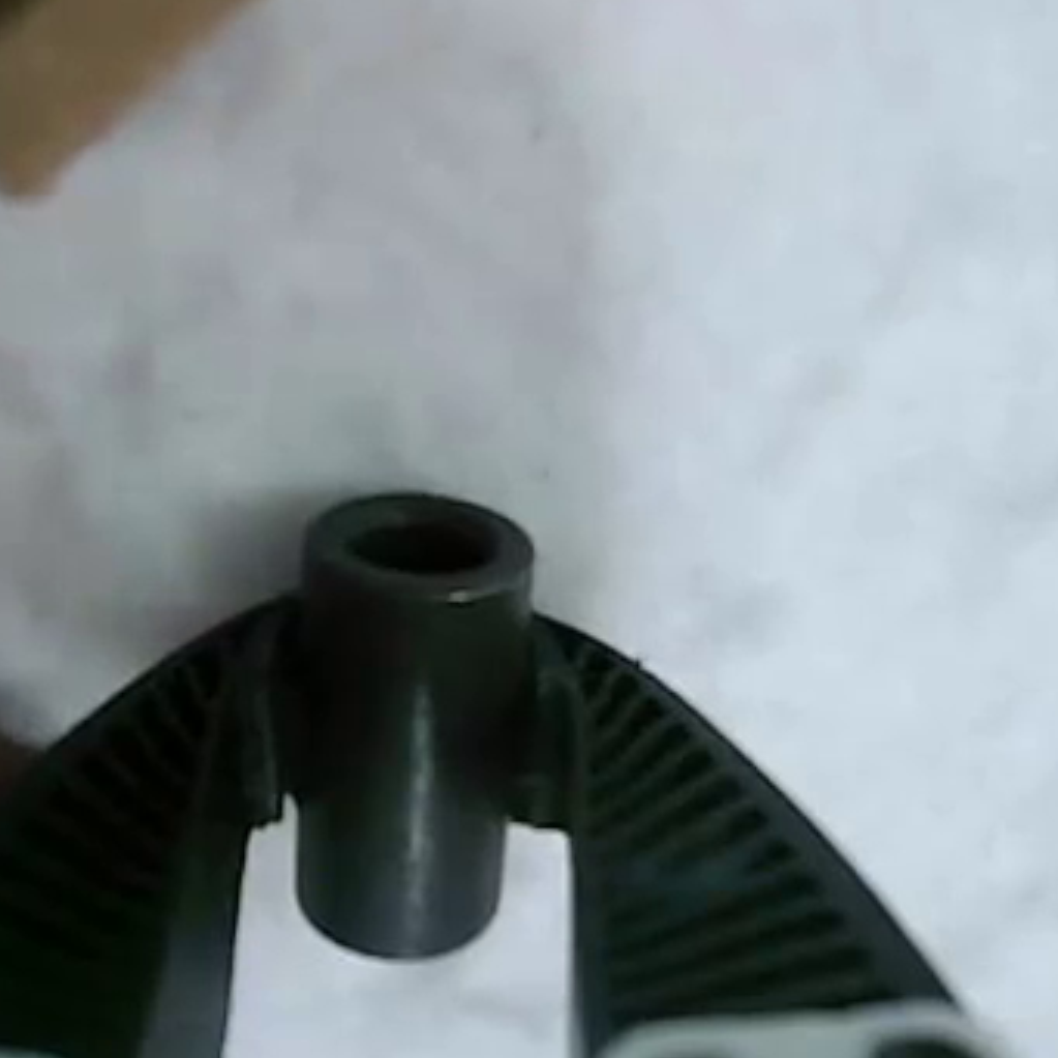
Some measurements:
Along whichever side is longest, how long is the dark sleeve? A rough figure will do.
4 centimeters.
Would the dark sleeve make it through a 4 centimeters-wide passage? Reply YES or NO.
YES.
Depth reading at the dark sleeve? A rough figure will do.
11 centimeters.
